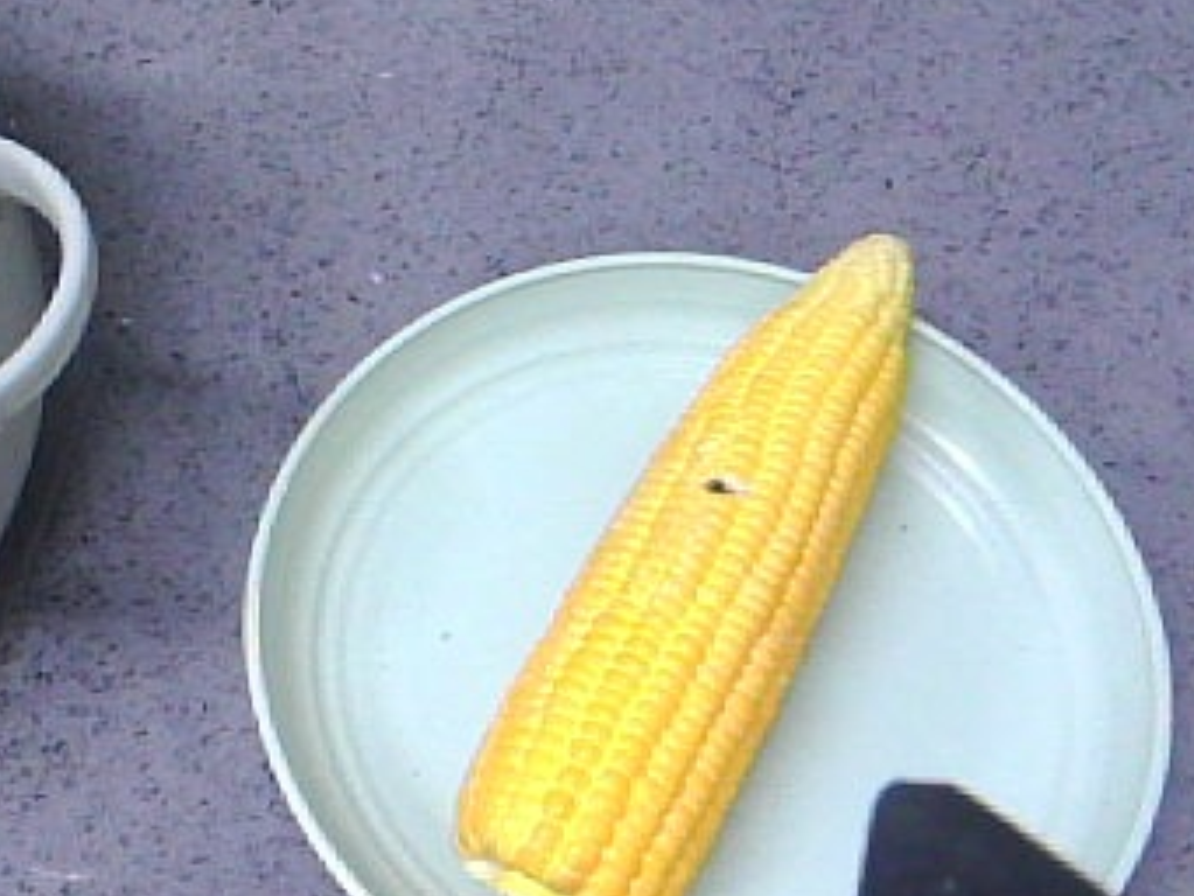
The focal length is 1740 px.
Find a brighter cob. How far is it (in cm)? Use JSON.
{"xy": [639, 715], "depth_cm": 33.9}
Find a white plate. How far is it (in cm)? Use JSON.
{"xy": [989, 649], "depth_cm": 39.1}
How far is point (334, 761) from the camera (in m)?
0.373
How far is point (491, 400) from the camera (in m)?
0.424
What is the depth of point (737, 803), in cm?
37.7
